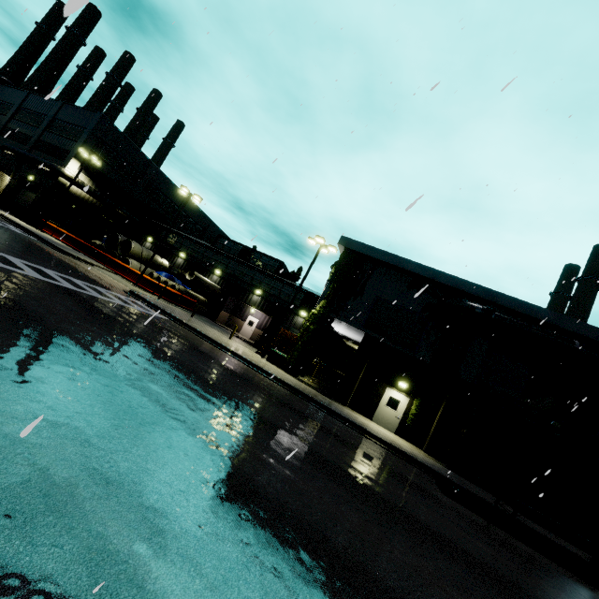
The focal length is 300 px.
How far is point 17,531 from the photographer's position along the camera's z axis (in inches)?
99.2

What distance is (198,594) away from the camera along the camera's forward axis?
279 centimetres

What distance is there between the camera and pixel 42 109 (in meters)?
38.4

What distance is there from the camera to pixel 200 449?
536 centimetres

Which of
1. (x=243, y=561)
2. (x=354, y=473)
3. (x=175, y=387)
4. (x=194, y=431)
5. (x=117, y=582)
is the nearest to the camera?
(x=117, y=582)

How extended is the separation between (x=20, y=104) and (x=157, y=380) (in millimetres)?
54290

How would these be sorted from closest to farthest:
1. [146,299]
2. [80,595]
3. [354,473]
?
[80,595] < [354,473] < [146,299]

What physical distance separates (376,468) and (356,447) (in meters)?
1.39

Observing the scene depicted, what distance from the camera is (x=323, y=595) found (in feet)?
11.6

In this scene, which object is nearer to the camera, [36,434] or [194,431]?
[36,434]

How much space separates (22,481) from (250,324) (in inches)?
1283

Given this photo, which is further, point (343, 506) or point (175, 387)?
point (175, 387)

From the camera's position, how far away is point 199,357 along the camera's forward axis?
12.8 metres

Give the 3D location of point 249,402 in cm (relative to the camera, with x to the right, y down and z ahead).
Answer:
(-165, 341, 988)

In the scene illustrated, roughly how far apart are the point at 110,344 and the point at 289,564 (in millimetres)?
7246

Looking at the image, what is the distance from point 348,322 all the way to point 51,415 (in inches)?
708

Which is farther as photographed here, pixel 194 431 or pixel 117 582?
pixel 194 431

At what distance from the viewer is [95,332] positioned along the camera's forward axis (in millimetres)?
8766

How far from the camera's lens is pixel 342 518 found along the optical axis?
559 cm

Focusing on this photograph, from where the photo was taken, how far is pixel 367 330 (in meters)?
20.3

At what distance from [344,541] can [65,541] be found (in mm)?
4021

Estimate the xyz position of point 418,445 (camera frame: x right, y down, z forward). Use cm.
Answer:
(724, 889, 1817)

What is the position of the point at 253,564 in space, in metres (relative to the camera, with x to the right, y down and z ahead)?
(-0.53, 3.06, 3.45)
